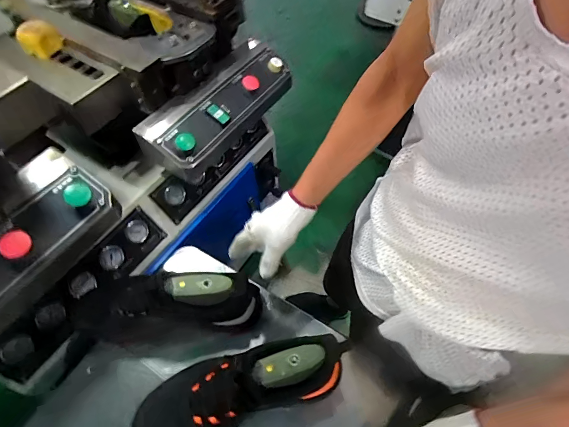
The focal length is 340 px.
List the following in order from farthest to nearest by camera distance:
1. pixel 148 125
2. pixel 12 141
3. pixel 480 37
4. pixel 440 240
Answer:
pixel 148 125 → pixel 12 141 → pixel 440 240 → pixel 480 37

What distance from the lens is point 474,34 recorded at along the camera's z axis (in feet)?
0.724

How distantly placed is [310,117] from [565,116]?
219.8 centimetres

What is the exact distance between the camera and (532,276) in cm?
26.3

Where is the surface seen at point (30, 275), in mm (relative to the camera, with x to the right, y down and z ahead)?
(-381, 94, 508)

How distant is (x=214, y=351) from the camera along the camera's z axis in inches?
25.60

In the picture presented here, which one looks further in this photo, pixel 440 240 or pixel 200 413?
pixel 200 413

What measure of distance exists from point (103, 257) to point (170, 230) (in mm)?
166

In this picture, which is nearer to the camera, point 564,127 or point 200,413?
point 564,127

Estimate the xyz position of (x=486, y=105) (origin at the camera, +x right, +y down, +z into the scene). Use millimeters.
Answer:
(133, -71, 224)

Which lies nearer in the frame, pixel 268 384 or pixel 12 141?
pixel 268 384

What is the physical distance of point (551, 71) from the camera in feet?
0.593

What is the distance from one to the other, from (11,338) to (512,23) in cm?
87.9

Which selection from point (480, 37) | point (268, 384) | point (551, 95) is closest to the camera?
point (551, 95)

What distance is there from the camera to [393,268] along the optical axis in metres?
0.432

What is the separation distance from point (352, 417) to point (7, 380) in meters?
0.658

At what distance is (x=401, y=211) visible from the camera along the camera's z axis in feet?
1.370

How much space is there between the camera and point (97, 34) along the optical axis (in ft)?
2.312

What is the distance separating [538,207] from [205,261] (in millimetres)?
651

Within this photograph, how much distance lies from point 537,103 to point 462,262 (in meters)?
0.171

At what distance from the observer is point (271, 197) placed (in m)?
1.277

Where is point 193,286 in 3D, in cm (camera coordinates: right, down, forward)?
(-15.2, 12.1, 56.5)

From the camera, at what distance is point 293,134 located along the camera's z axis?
2.187m
